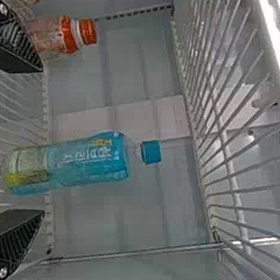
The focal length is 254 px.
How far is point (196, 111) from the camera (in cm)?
42.0
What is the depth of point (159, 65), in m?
0.53
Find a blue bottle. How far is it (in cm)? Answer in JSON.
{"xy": [85, 160], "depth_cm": 31.5}
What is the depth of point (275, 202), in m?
0.45
